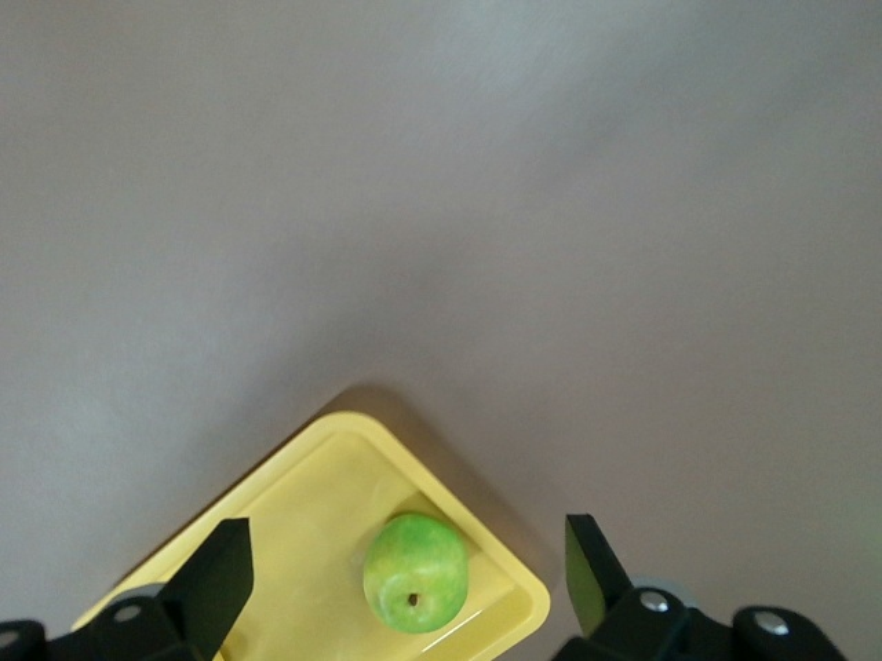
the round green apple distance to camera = 376 millimeters
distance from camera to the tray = 428 millimeters
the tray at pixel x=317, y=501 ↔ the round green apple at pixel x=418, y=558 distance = 101 millimeters
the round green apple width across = 76 millimeters
